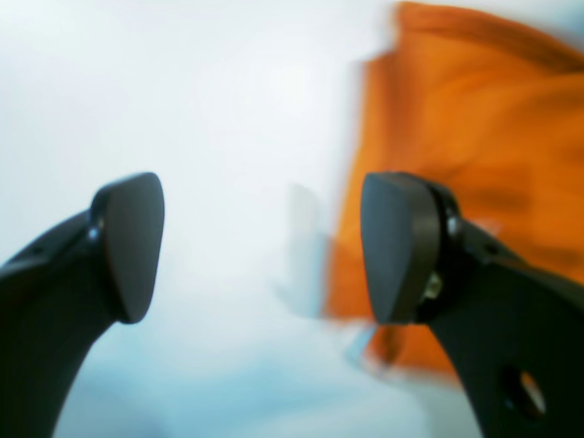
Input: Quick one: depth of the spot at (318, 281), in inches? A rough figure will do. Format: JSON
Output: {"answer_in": 10}
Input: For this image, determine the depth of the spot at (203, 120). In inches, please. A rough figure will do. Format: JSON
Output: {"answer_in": 9}
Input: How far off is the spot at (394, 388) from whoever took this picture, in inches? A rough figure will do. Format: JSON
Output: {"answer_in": 10}
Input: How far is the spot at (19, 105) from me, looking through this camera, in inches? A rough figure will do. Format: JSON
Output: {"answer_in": 10}
